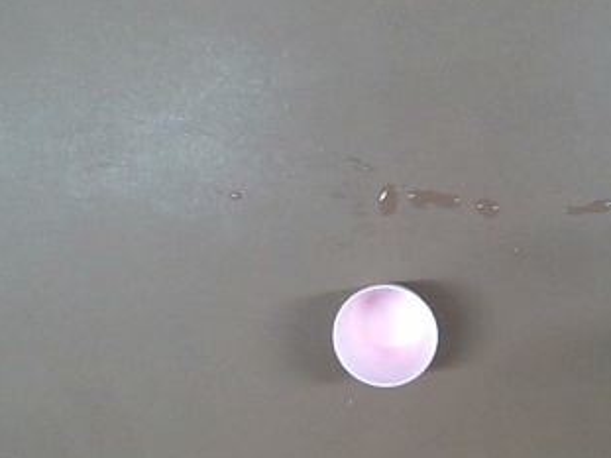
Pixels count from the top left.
The pink cup width? Report lengths in inches. Return JSON. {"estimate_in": 3.3}
